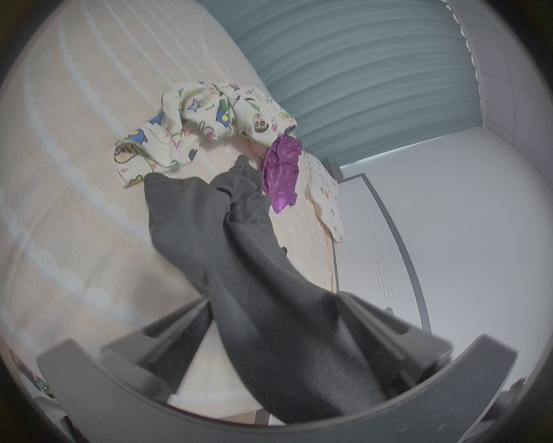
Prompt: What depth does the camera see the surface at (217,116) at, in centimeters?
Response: Approx. 20.3 cm.

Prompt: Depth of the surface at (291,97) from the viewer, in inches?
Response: Approx. 45.1 in.

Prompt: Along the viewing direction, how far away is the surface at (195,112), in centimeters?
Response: Approx. 17.1 cm.

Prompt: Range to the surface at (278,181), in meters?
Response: Approx. 0.371 m.

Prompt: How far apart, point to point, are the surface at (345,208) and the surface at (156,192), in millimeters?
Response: Approx. 1181 mm.

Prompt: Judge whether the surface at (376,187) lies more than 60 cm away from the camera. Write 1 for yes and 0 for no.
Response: 1

